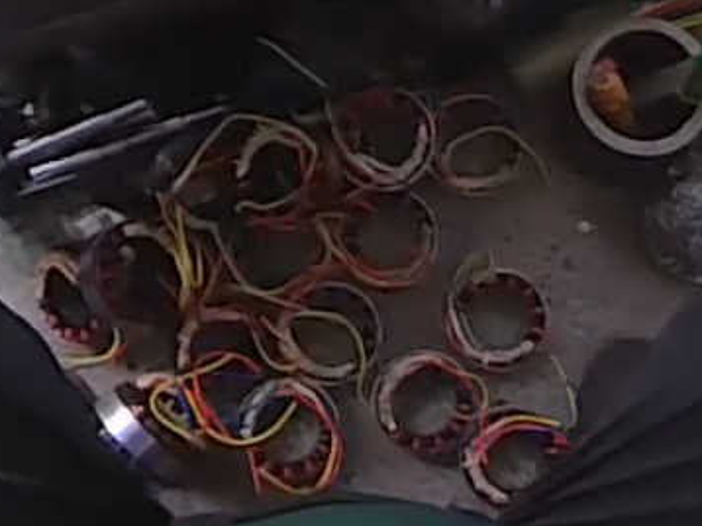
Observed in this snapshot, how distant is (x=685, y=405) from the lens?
1.776 ft

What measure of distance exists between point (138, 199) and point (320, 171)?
158 millimetres

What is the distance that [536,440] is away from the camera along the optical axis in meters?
0.985

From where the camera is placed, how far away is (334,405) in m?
0.964

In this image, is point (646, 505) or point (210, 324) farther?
point (210, 324)

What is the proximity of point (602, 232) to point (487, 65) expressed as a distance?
18.4 centimetres

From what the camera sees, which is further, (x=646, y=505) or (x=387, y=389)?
(x=387, y=389)

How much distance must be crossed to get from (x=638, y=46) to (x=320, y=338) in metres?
0.363

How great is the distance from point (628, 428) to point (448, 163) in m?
0.461

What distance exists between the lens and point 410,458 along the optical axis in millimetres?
962

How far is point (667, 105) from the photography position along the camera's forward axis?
0.876 m

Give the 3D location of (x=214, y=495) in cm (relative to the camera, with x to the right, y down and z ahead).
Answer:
(-11.2, 19.2, 92.2)

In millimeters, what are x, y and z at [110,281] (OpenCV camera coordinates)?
(-193, 15, 905)

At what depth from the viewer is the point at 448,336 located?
0.965 meters

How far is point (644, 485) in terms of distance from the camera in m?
0.563

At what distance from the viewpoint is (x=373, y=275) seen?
0.968m

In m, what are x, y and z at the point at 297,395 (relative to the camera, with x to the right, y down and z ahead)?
(-0.045, 0.112, 0.944)

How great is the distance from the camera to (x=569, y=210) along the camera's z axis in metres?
1.001

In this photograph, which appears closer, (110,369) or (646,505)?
(646,505)

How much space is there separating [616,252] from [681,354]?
40.2 centimetres

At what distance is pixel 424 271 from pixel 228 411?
214 mm
